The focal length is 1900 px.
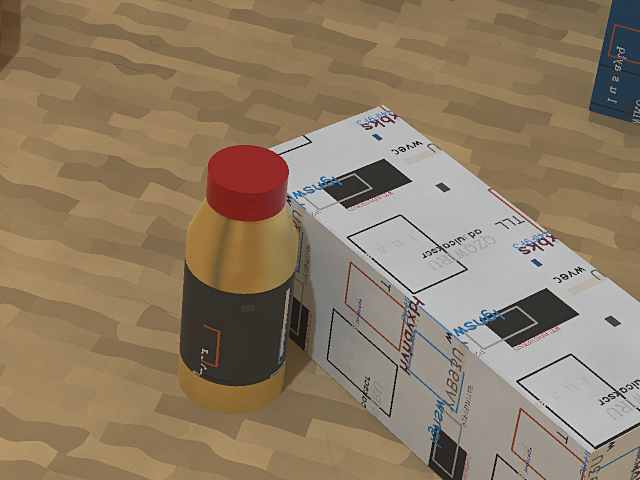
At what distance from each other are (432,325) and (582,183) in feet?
0.707

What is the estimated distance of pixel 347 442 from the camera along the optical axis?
2.431 feet

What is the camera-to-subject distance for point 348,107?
92.2cm

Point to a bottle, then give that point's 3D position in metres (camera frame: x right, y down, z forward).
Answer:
[238, 284], at (-0.030, 0.017, 0.707)

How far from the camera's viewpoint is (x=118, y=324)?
30.83 inches

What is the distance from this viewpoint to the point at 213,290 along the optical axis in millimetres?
711

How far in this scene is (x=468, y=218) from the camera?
29.38 inches

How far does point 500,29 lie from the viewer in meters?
0.992

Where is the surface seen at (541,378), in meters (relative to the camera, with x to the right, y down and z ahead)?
(0.079, 0.049, 0.676)

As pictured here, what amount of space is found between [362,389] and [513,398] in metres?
0.094

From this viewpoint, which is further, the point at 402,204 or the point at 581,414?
the point at 402,204

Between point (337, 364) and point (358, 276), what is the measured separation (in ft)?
0.164

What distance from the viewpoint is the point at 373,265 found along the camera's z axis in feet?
2.357

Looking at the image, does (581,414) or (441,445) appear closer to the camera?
(581,414)

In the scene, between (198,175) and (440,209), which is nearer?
(440,209)

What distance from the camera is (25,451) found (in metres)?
0.721

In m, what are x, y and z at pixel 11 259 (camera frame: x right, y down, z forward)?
(-0.131, 0.008, 0.809)

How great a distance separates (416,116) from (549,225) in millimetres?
98
